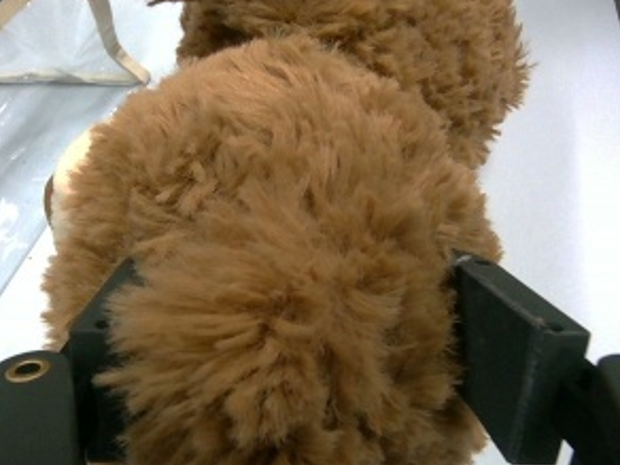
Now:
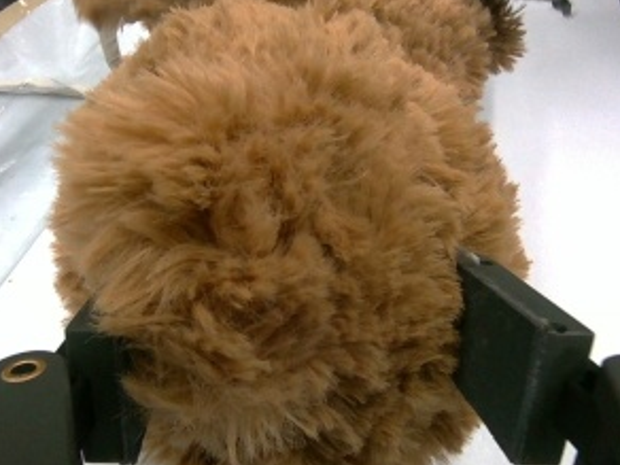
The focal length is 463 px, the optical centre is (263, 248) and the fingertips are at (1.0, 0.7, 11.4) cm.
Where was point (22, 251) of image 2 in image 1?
[38, 231]
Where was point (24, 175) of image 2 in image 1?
[35, 160]
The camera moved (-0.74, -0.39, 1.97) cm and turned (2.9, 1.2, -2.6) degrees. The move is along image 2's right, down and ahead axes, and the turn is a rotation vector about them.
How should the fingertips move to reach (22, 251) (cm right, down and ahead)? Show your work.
Same point in image 1: (38, 231)
Lens distortion: small
With the camera's turn undone = (38, 231) rotated by (-2.9, -1.2, 2.6) degrees = (27, 244)
Disparity in y = 244 - 251 = -7 px, too small to triangulate
Depth by eye: about 24.3 cm
Right of the camera: about -12.8 cm
Down from the camera: about 0.2 cm
Offset = (right, down, depth) - fingertips = (-12.8, 0.2, 24.3) - (1.0, 0.7, 11.4) = (-13.8, -0.5, 12.9) cm
Between the fingers? no
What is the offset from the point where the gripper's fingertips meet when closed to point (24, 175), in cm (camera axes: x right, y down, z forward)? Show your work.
Same point in image 1: (35, 160)
Lens distortion: small
With the camera's turn undone = (35, 160) rotated by (-2.9, -1.2, 2.6) degrees = (29, 173)
Disparity in x = 29 - 24 = 5 px, too small to triangulate
Depth by eye: about 28.4 cm
Right of the camera: about -14.8 cm
Down from the camera: about -4.6 cm
Offset = (right, down, depth) - fingertips = (-14.8, -4.6, 28.4) - (1.0, 0.7, 11.4) = (-15.8, -5.3, 17.0) cm
Between the fingers? no
